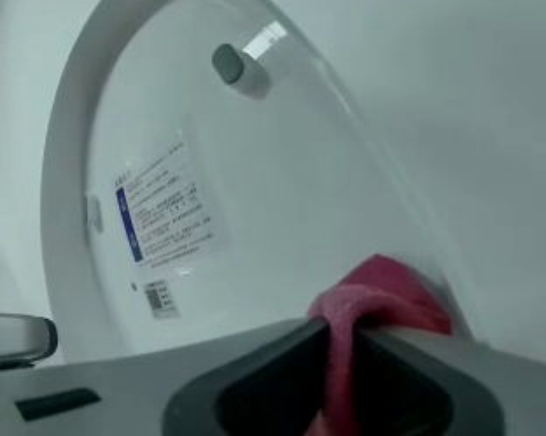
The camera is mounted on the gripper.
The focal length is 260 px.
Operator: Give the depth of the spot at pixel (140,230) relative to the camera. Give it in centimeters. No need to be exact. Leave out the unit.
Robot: 27
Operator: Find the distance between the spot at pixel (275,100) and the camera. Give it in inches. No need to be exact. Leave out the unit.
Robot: 6
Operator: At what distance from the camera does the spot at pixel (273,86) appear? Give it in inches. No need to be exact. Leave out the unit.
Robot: 6
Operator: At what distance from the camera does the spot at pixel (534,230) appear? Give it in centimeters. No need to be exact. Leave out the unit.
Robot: 13
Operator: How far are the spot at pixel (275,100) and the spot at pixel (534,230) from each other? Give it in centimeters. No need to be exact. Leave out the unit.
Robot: 20
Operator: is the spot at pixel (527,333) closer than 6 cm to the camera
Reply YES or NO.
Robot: NO.
